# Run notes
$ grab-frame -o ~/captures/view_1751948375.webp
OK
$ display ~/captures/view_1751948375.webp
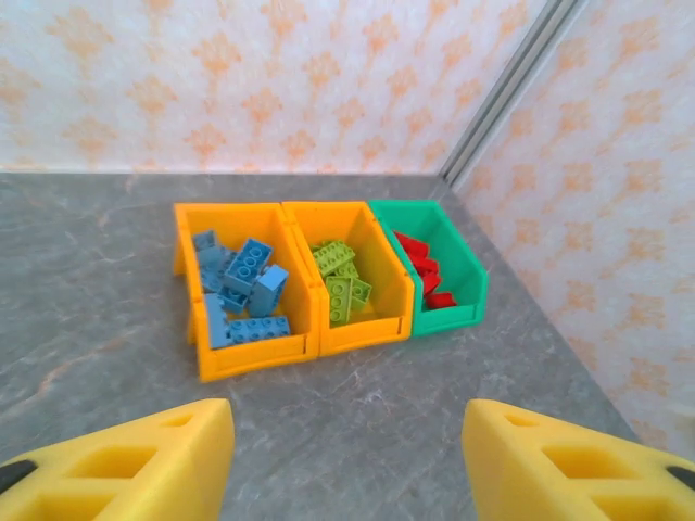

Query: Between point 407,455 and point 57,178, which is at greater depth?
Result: point 57,178
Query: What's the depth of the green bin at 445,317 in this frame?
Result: 0.531 metres
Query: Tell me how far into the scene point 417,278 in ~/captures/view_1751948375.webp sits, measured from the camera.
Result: 0.499 metres
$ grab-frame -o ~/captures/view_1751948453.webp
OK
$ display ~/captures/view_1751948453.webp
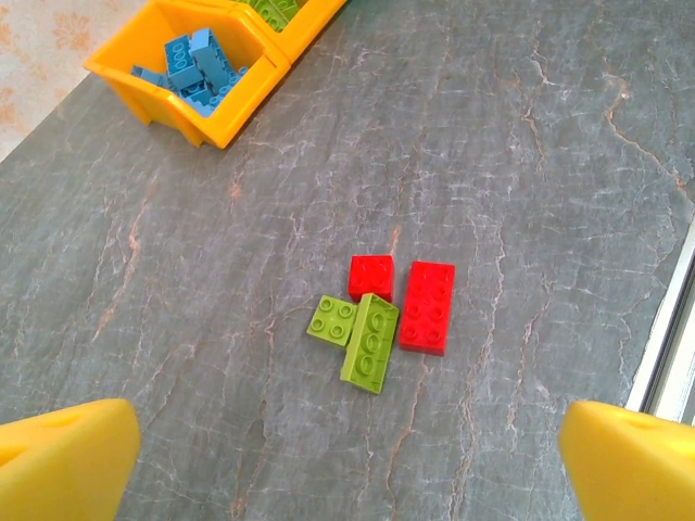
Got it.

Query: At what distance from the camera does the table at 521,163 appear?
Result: 0.358 metres
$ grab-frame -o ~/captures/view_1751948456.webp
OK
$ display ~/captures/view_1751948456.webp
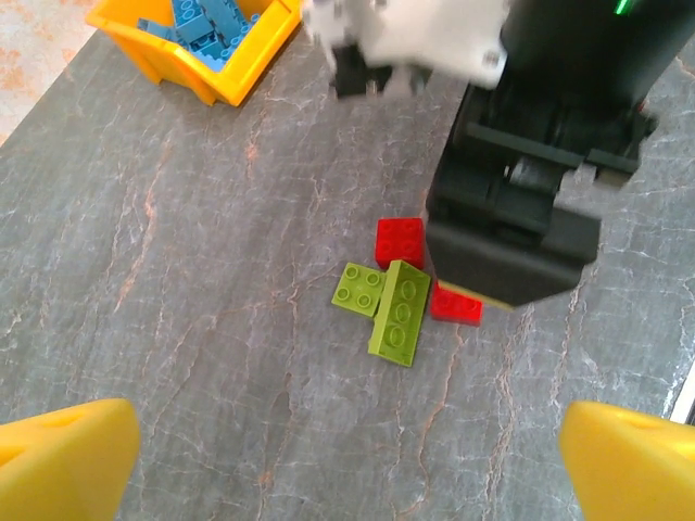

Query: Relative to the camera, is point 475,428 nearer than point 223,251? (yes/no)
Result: yes
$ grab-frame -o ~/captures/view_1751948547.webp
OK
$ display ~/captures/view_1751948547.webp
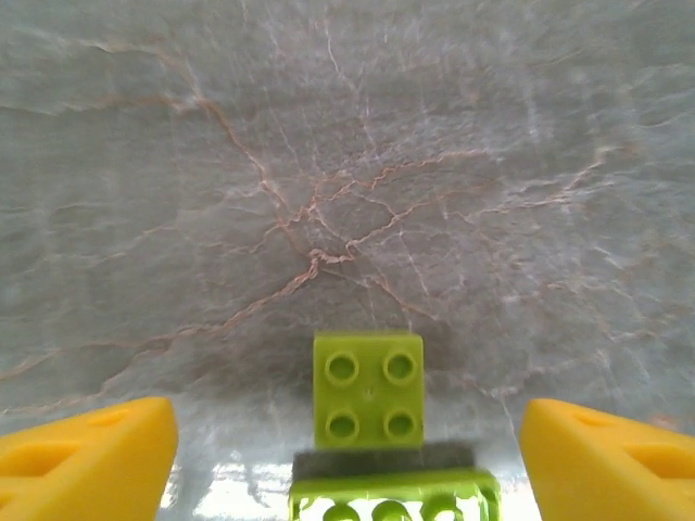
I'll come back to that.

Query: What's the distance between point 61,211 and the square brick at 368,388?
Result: 0.112 metres
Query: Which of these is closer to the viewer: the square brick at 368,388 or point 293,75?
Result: the square brick at 368,388
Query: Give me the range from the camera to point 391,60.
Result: 0.145 metres
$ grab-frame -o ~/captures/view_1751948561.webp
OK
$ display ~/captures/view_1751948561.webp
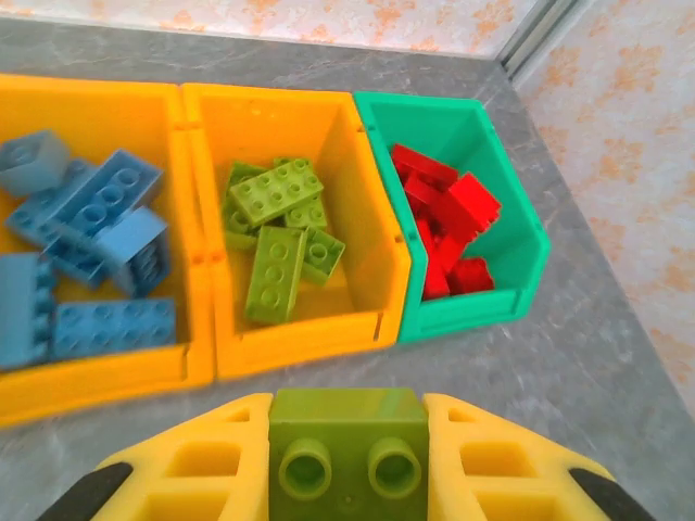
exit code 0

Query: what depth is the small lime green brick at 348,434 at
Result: 0.074 metres
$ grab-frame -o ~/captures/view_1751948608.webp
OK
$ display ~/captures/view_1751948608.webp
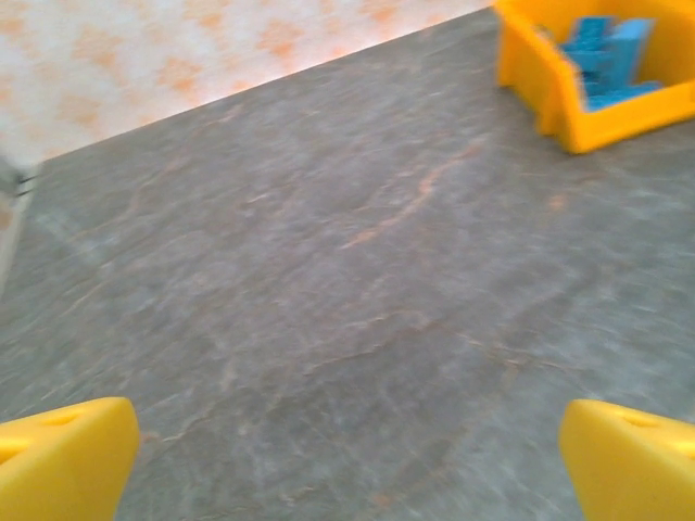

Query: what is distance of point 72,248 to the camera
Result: 0.464 metres
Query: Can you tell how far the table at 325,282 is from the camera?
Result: 0.363 metres
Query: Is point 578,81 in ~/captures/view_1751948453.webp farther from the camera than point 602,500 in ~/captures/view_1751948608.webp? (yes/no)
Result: yes
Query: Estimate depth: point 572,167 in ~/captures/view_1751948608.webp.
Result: 0.377 metres
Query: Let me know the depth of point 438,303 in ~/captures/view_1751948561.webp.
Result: 0.300 metres
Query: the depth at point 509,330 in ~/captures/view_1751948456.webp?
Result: 0.273 metres
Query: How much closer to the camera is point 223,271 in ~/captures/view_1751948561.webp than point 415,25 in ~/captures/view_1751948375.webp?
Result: 0.371 metres
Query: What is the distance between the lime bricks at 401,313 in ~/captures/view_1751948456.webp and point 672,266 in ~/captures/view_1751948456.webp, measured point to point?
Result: 0.168 metres
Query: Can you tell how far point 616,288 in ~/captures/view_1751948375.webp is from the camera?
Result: 0.630 metres
